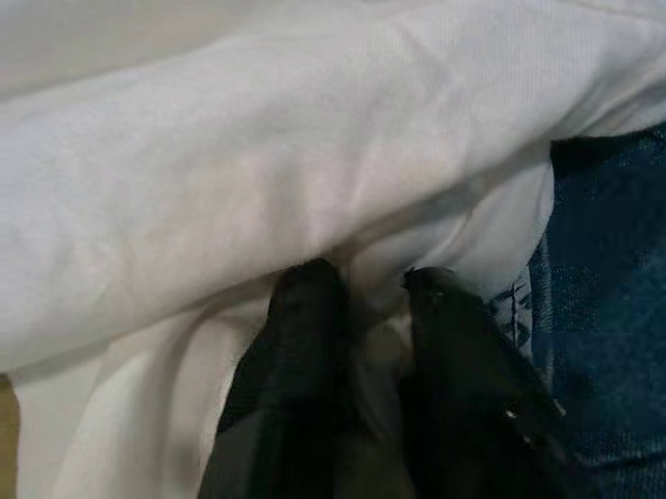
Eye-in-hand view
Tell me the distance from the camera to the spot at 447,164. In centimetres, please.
7.3 cm
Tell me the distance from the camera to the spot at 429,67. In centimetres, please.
7.4 cm
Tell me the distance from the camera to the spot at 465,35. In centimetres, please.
7.5 cm
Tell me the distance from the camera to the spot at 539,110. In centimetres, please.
7.6 cm
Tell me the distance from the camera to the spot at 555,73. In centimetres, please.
7.6 cm
